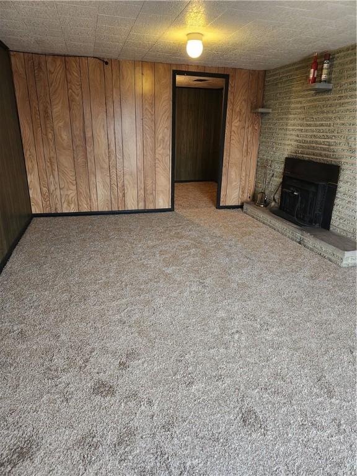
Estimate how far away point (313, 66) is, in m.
3.510
